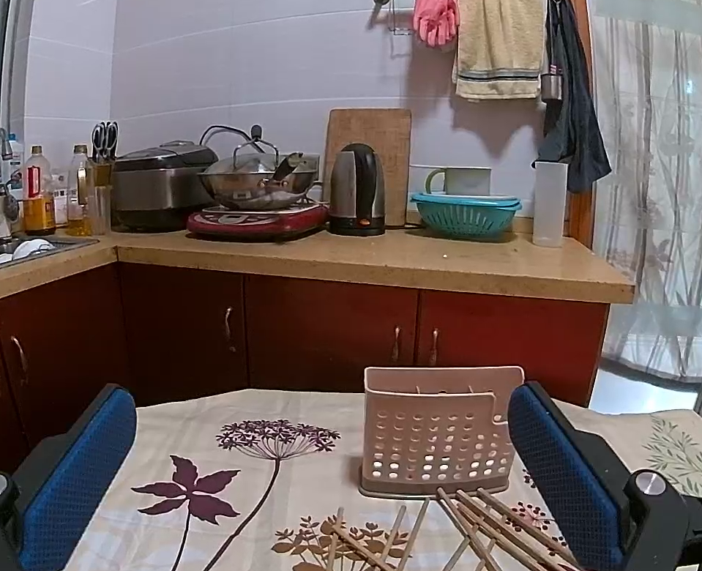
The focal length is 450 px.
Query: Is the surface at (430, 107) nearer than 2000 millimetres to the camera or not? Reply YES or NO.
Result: YES
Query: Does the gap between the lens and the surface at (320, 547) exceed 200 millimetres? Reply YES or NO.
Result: YES
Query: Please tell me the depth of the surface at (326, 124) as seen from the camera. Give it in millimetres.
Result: 1337 millimetres
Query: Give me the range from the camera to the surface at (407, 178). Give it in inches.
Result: 49.6 inches
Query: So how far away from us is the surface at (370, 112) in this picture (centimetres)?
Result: 127.9 centimetres
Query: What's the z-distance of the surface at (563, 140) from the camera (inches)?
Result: 42.3 inches
